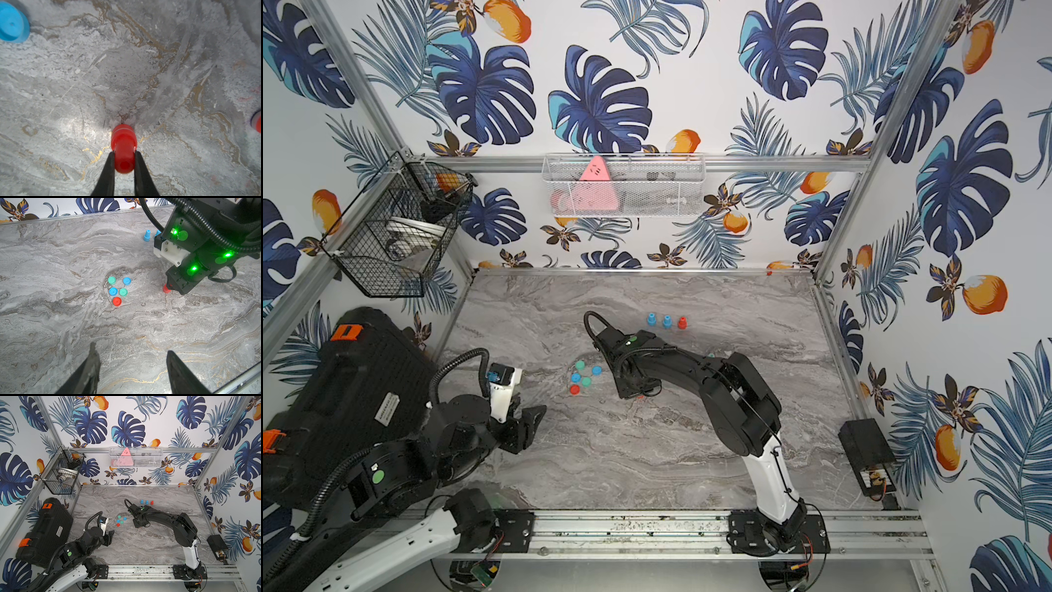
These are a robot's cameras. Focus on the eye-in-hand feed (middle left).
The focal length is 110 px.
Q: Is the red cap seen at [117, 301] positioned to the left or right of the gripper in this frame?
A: Left
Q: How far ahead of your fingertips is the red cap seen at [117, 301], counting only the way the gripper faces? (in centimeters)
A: About 23cm
